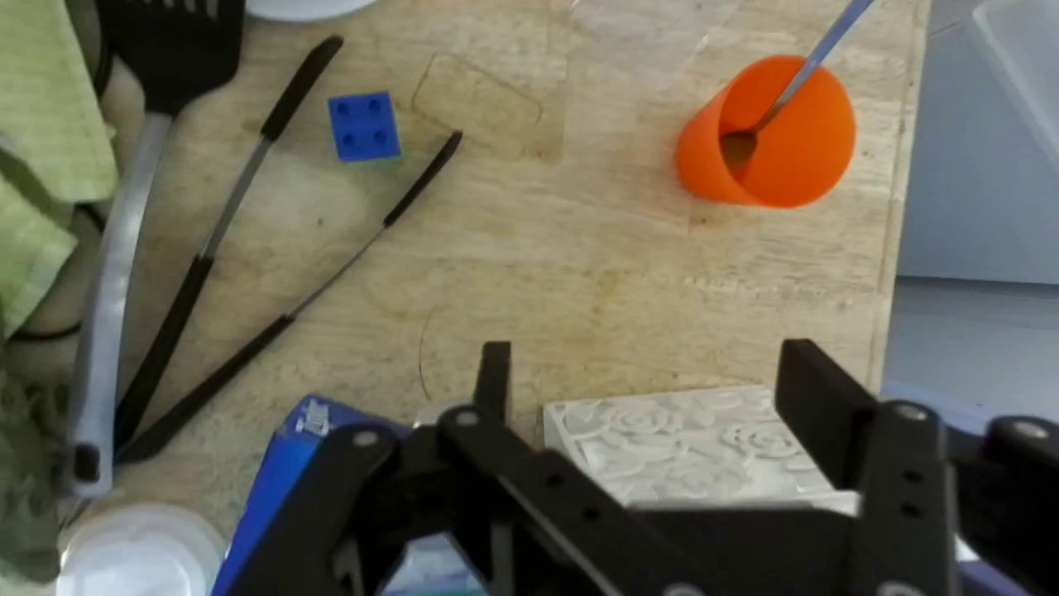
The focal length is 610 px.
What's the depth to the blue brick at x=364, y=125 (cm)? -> 31.5 cm
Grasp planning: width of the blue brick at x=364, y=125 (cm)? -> 3.2 cm
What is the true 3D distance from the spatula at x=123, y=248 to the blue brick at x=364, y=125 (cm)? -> 14.3 cm
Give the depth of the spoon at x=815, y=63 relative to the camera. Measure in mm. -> 295 mm
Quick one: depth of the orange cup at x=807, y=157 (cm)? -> 33.6 cm
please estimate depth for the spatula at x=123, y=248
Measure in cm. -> 32.0 cm
